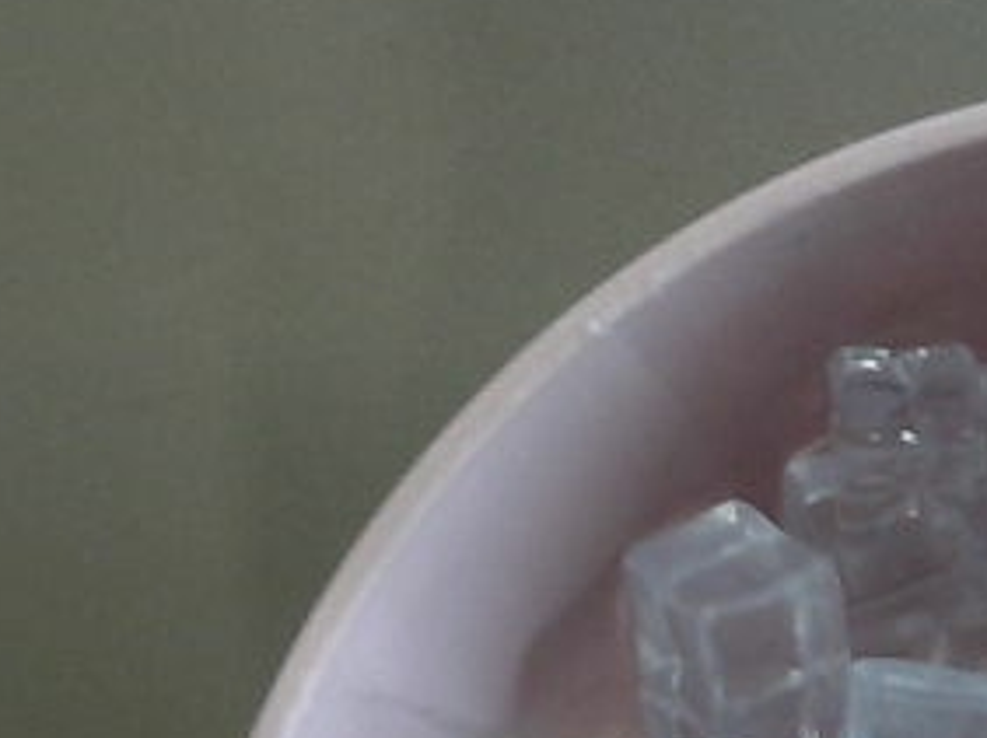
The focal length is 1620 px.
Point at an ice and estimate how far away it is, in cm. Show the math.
Location: (733, 603)
Edge pixels: (635, 633), (845, 633)
Span in the image = 845 - 635 = 210 px
Physical span ≈ 2.7 cm
Distance = focal length * physical span / span in the image = 1620 * 2.7 / 210 = 20.8 cm
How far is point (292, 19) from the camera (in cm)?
25.8
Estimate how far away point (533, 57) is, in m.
0.255
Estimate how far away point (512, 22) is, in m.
0.256
